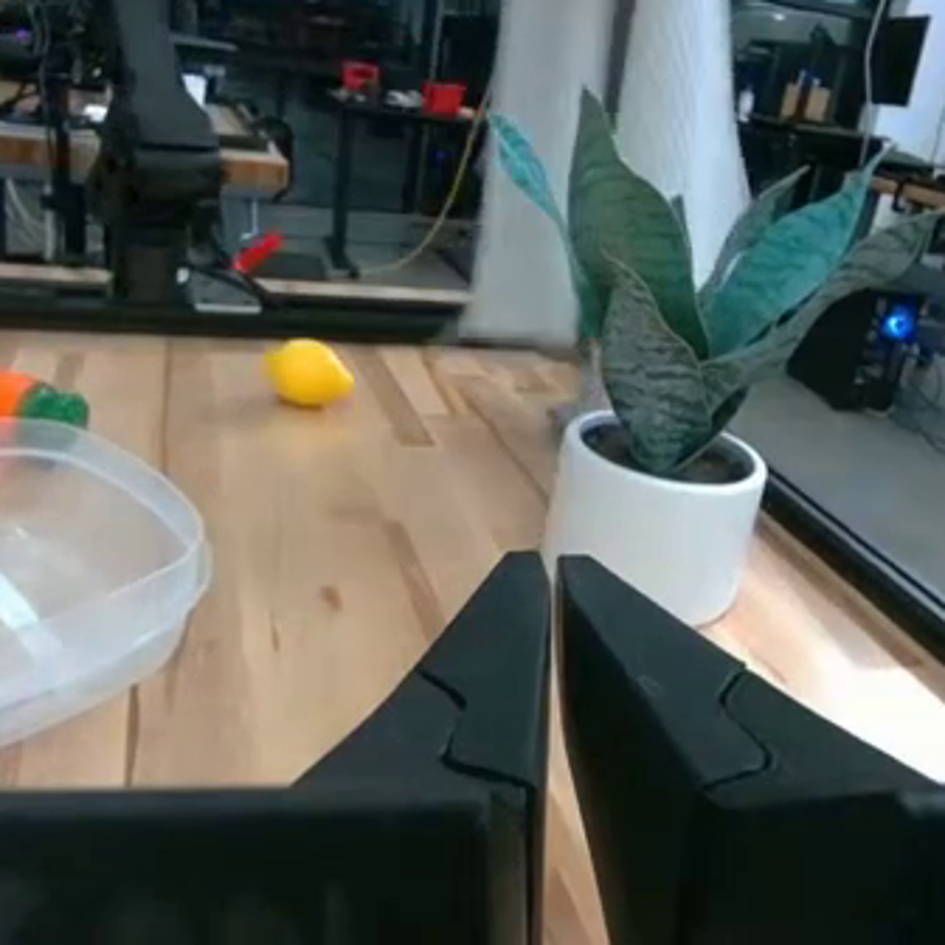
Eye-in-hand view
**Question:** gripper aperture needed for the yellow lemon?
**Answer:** about 47 millimeters

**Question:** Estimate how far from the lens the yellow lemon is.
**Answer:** about 610 millimeters

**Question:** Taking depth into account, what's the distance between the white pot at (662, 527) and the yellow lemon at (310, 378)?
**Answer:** about 288 millimeters

